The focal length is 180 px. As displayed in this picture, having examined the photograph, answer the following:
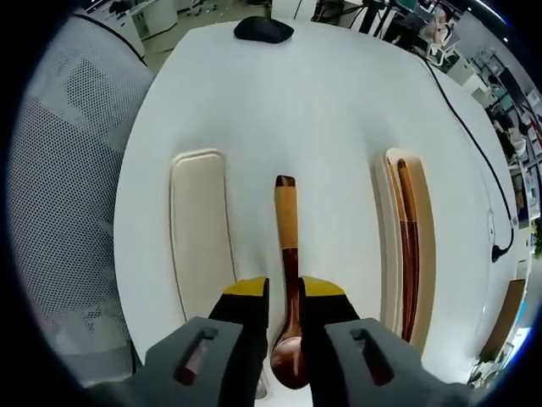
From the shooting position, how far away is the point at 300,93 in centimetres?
17.2

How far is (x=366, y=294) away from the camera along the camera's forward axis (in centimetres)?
12.5

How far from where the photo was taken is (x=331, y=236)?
136 millimetres

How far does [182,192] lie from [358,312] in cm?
18.3

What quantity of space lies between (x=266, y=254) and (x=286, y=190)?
5.2 cm

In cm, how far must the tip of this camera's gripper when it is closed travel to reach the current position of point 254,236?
4.0

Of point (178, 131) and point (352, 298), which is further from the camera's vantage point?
point (178, 131)

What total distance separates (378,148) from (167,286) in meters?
0.238

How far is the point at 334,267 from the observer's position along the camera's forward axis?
0.426 feet

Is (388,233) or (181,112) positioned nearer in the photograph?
(388,233)

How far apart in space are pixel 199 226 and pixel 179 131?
0.324 feet

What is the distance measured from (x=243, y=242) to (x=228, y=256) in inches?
0.63

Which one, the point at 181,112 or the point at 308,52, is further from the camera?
the point at 308,52

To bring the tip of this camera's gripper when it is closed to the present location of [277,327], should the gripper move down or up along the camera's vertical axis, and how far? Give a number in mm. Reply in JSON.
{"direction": "down", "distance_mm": 47}

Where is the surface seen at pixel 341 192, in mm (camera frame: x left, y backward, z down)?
(-53, -146, -6)

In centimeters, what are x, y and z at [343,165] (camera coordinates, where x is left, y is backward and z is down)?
(-5.8, -15.2, -2.9)

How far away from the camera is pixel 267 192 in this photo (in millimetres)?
141

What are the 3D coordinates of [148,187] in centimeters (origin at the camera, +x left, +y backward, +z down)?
(12.2, -13.5, -1.0)

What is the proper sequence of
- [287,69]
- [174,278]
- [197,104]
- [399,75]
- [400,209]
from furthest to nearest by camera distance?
[399,75]
[287,69]
[197,104]
[400,209]
[174,278]

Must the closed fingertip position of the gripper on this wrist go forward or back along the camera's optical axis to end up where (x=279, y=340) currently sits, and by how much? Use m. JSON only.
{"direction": "back", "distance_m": 0.019}

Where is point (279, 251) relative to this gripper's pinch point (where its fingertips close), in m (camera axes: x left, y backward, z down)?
(0.011, -0.003, -0.016)

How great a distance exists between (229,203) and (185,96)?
14.5cm

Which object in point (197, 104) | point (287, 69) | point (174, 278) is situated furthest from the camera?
point (287, 69)

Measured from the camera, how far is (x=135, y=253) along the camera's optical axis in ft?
0.390

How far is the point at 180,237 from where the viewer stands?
127mm

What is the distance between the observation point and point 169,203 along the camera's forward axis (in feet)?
0.437

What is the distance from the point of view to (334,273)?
0.422 feet
